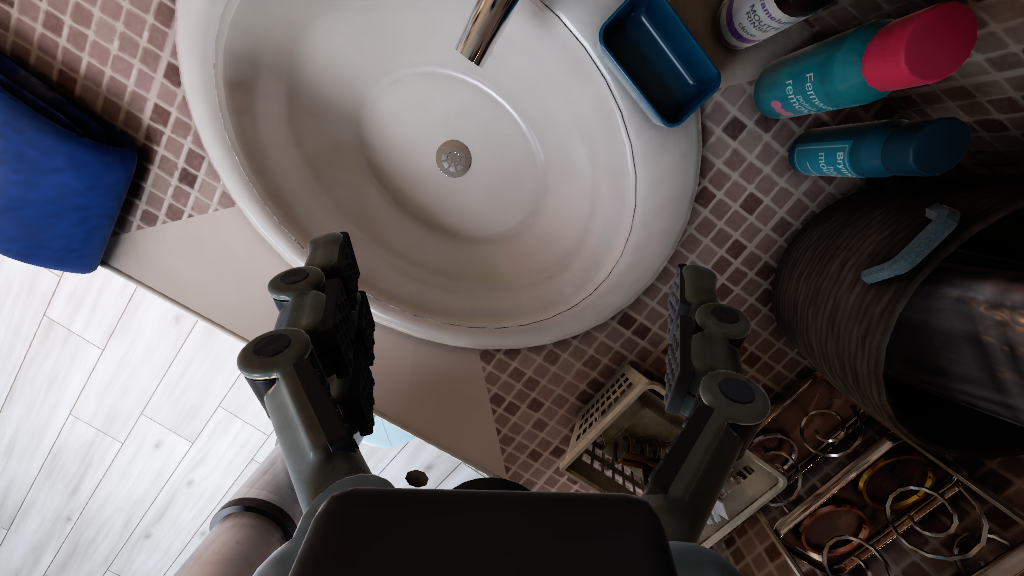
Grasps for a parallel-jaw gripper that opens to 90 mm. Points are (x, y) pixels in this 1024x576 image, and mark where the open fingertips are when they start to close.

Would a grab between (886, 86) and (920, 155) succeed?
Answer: No

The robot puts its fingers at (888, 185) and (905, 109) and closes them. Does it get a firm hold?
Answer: Yes

